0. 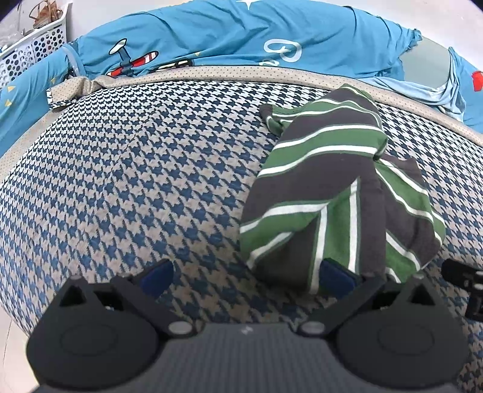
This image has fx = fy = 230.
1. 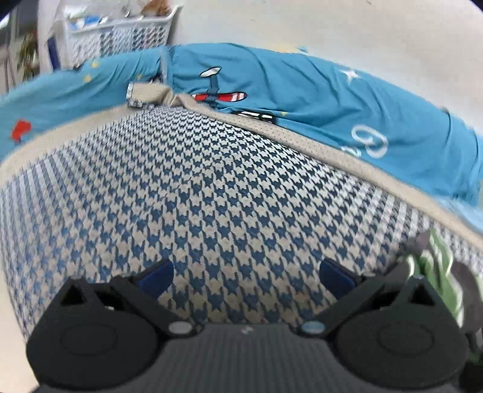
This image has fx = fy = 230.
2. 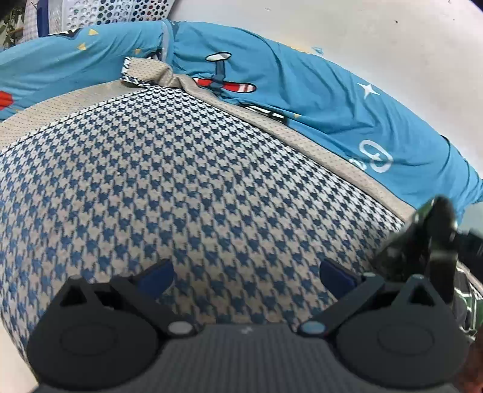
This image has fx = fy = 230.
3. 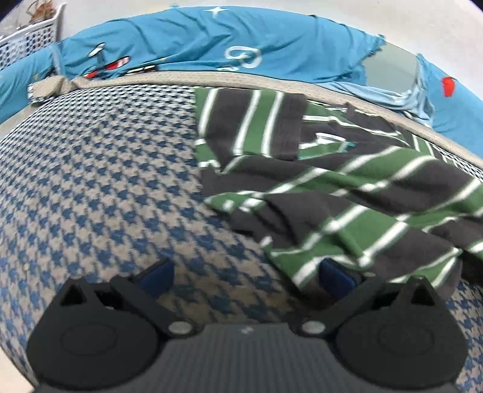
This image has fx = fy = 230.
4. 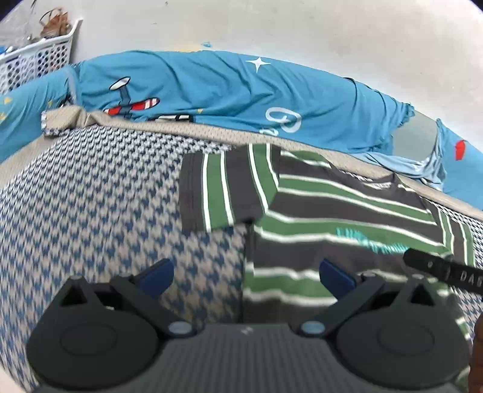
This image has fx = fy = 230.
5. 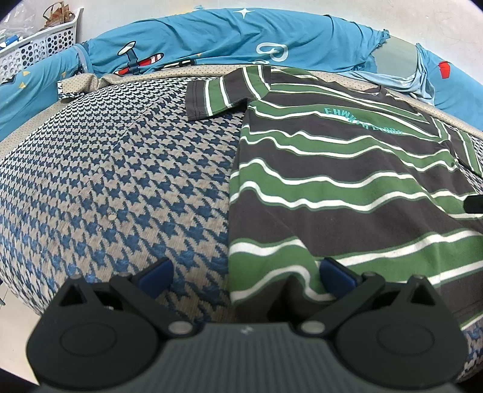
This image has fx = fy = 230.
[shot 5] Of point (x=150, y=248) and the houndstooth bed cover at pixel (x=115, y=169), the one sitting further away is the houndstooth bed cover at pixel (x=115, y=169).
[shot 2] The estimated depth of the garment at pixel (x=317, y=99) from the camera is 15.3 in.
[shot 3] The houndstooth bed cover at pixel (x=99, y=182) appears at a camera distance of 8.2 in.
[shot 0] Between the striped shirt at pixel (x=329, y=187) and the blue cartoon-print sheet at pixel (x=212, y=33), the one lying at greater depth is the blue cartoon-print sheet.
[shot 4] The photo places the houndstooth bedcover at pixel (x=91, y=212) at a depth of 10.4 in.
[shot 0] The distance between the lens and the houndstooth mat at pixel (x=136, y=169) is 10.2 in.
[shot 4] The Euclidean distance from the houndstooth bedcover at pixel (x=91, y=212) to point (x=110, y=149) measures 6.7 in.
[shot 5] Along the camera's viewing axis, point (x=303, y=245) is 6.0 in out.
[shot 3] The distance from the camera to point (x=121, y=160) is 9.2 in.
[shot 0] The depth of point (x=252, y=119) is 12.0 in.
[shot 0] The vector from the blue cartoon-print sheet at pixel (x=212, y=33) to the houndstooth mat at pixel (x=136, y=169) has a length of 13.0 in.
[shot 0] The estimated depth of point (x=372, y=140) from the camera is 6.9 in.
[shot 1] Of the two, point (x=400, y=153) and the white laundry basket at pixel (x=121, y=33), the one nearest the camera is point (x=400, y=153).
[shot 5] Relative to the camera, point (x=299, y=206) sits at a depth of 7.0 in.
